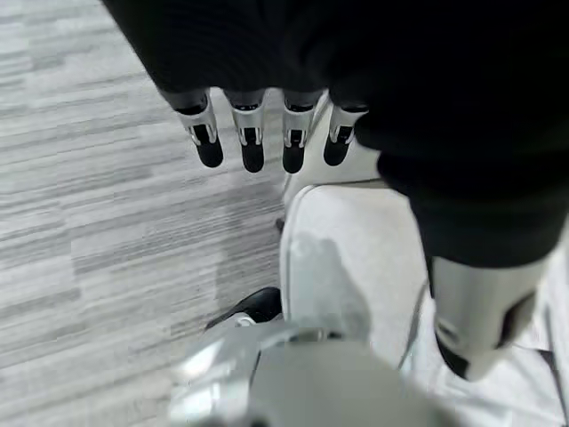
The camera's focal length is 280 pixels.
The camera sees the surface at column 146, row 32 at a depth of 6.1 cm.
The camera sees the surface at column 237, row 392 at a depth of 20.0 cm.
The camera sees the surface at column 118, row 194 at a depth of 59.5 cm.
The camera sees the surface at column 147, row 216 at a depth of 59.5 cm.
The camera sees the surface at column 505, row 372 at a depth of 21.6 cm.
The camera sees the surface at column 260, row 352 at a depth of 22.9 cm.
